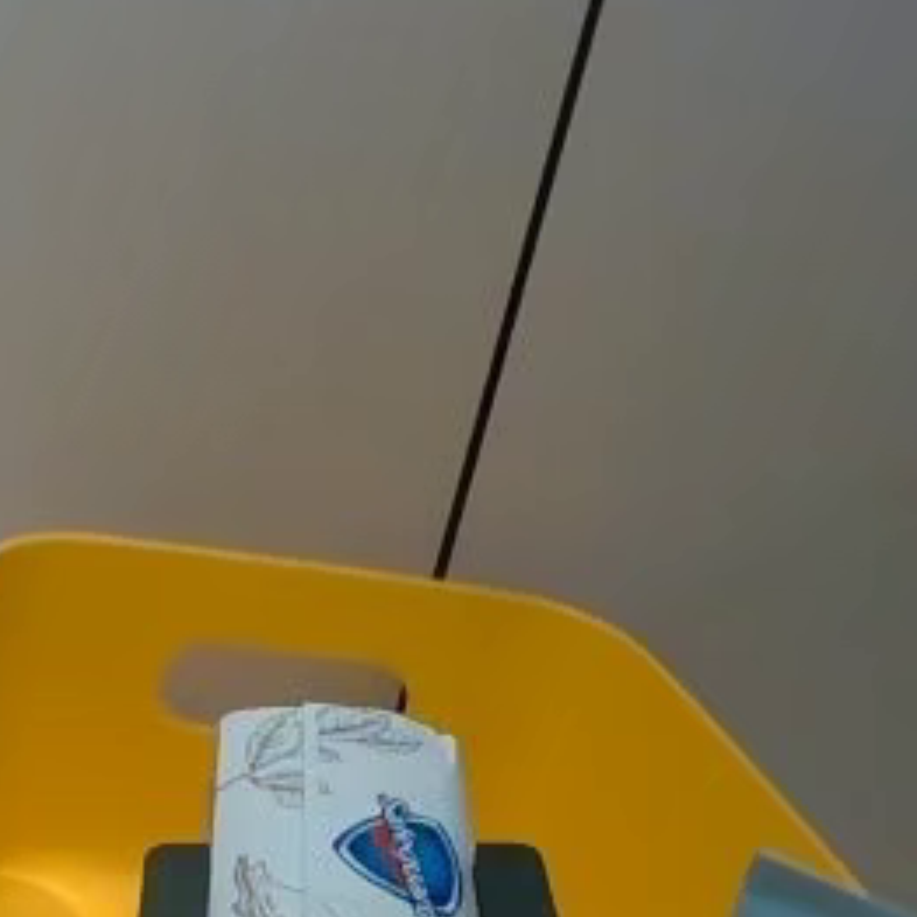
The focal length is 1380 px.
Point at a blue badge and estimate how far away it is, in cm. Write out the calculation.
Position in the image: (400, 848)
Edges: (363, 823), (461, 892)
Apparent span = sqrt((461 - 363)^2 + (892 - 823)^2) = 120 px
Real span: about 1.4 cm
Distance = focal length * real span / apparent span = 1380 * 1.4 / 120 = 16.1 cm
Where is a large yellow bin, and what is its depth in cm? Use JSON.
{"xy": [600, 764], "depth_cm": 42.6}
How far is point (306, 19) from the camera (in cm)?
37.3
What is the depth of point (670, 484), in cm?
44.1
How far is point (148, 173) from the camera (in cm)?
38.7
